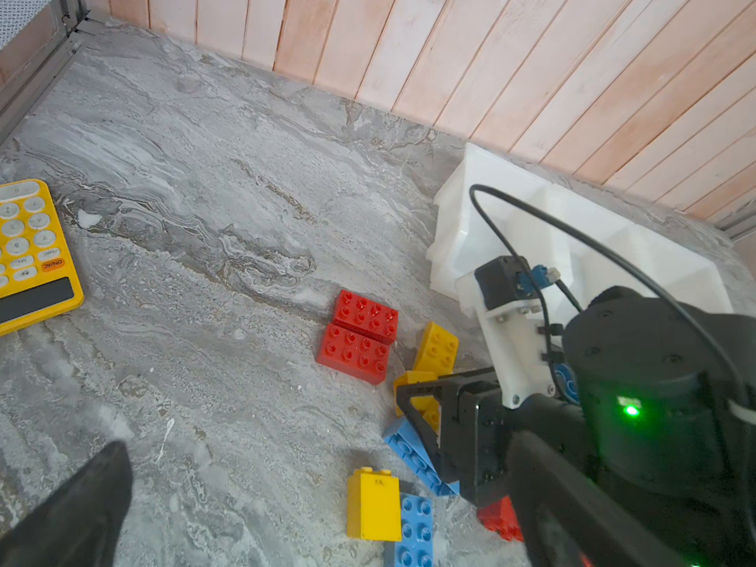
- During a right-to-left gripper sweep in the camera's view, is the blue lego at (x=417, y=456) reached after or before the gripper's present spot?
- before
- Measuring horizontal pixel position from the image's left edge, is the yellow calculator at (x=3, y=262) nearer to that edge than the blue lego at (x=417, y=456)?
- yes
